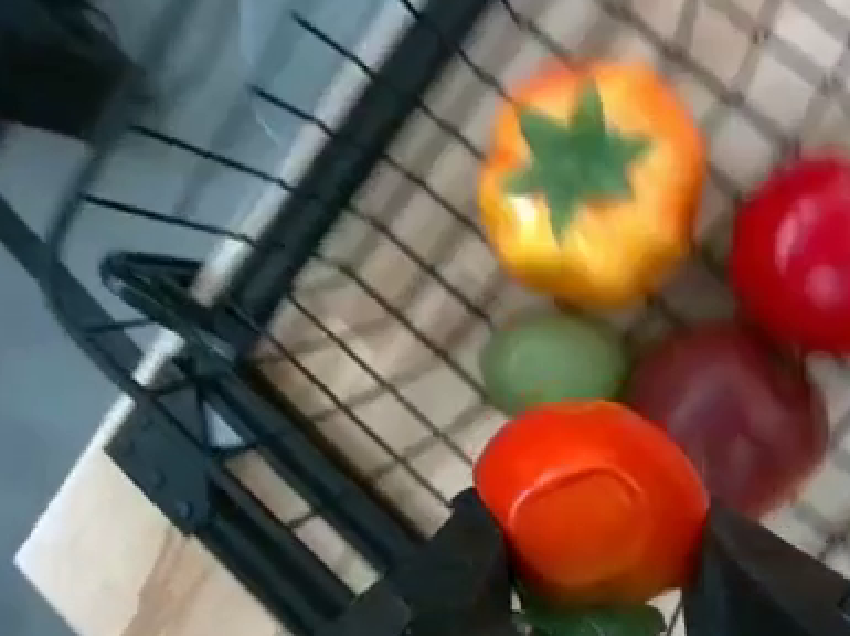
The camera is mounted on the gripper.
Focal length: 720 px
Prompt: is the yellow-orange pepper at pixel (597, 162) over 50 mm wide
Response: yes

